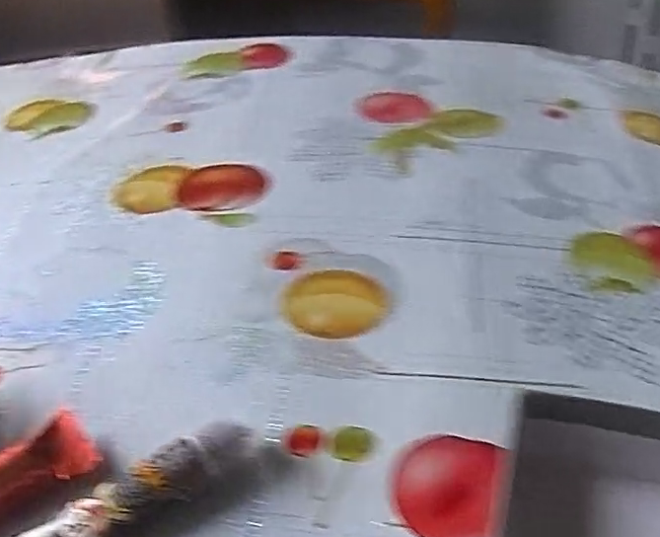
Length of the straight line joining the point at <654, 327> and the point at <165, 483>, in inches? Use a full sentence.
The real-world distance between the point at <654, 327> and the point at <165, 483> is approximately 10.1 inches.
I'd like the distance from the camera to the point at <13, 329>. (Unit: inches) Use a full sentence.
Looking through the camera, the point at <13, 329> is about 14.8 inches away.
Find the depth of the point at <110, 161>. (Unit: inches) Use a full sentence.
The range from the camera to the point at <110, 161> is 20.1 inches.
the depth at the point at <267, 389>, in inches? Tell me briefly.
The depth of the point at <267, 389> is 13.1 inches.
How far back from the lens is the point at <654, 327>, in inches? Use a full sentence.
The point at <654, 327> appears at a camera distance of 14.1 inches.
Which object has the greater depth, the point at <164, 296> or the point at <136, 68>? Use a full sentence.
For the point at <164, 296> versus the point at <136, 68>, the deeper object is the point at <136, 68>.
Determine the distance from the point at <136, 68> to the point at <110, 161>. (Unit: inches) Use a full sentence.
Taking depth into account, the point at <136, 68> and the point at <110, 161> are 6.7 inches apart.
